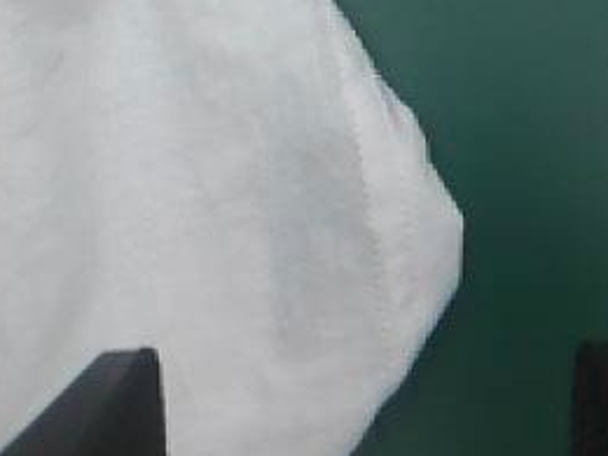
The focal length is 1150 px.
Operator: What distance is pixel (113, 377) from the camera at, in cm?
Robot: 11.2 cm.
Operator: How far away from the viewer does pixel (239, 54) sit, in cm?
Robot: 22.5 cm.
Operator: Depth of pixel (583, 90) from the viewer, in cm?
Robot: 22.2 cm.
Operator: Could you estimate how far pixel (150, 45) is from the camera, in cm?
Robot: 23.0 cm.
